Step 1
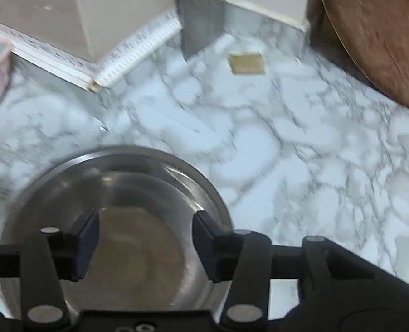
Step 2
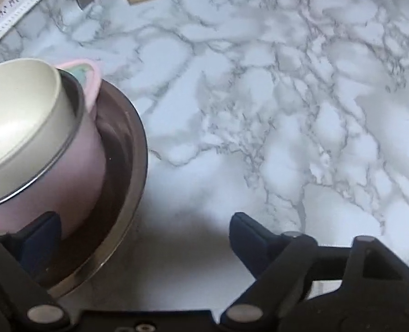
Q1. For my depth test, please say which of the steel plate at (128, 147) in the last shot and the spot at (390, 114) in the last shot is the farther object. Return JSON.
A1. {"result": "spot at (390, 114) in the last shot"}

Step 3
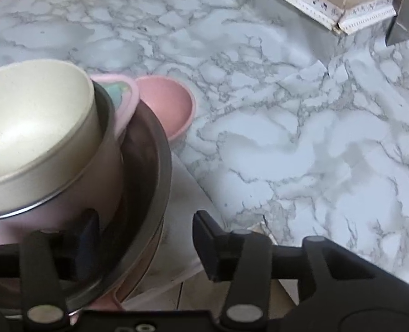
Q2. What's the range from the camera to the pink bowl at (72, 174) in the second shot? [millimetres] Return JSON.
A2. {"result_mm": 167}

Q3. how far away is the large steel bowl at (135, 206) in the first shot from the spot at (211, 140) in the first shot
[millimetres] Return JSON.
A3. {"result_mm": 118}

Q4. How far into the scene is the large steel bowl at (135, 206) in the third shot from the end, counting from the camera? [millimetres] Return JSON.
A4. {"result_mm": 309}

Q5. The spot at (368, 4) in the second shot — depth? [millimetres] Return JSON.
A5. {"result_mm": 366}

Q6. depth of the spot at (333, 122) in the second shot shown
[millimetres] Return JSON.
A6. {"result_mm": 265}

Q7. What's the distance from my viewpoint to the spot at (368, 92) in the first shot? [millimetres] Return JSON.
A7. {"result_mm": 433}

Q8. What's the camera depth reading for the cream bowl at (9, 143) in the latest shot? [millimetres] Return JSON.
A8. {"result_mm": 172}

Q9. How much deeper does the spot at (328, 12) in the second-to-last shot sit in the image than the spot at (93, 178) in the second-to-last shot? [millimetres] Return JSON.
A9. {"result_mm": 167}

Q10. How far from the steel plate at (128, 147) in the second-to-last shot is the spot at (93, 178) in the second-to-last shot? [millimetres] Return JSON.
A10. {"result_mm": 29}

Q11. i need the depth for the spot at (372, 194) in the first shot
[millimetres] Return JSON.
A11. {"result_mm": 343}

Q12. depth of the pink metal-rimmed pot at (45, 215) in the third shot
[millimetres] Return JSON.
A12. {"result_mm": 126}

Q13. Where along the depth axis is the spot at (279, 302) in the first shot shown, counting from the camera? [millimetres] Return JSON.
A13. {"result_mm": 269}

